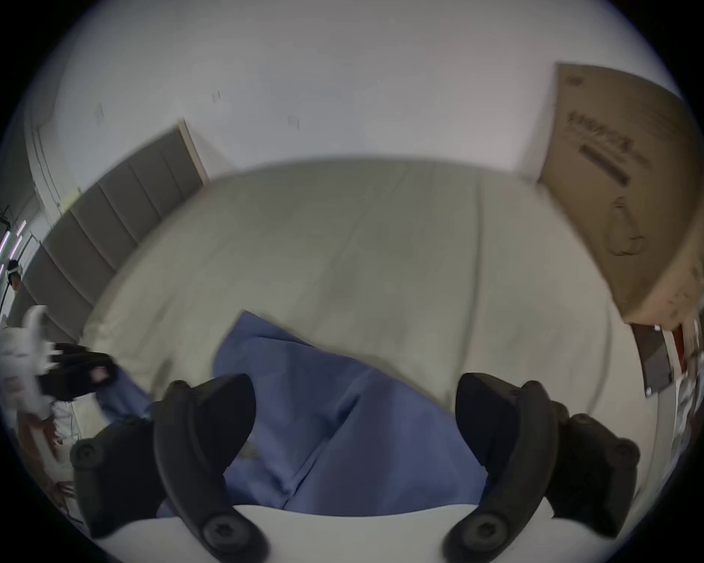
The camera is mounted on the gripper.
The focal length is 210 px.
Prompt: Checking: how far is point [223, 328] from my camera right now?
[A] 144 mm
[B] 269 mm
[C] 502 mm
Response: B

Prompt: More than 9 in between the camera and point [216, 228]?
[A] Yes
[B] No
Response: A

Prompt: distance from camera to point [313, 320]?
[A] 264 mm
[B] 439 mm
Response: A

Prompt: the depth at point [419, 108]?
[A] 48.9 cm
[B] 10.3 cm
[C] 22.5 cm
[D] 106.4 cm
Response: A

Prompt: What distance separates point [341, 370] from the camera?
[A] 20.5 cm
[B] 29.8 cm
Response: A

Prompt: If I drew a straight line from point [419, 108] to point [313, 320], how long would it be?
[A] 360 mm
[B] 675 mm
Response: B

